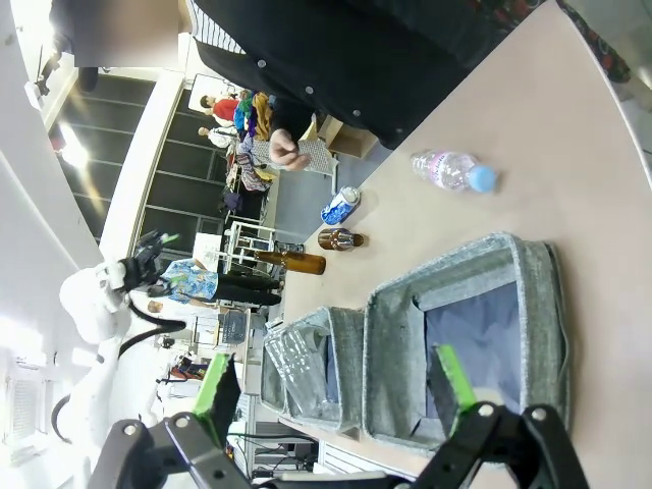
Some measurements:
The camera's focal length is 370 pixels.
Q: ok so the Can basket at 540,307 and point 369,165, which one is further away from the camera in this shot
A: point 369,165
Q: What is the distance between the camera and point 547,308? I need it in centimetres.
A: 28.7 centimetres
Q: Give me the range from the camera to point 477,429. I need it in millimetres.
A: 89 millimetres
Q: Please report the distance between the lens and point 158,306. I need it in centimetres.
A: 493.9 centimetres
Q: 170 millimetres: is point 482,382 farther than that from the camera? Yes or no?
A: yes
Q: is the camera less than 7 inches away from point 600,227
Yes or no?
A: no
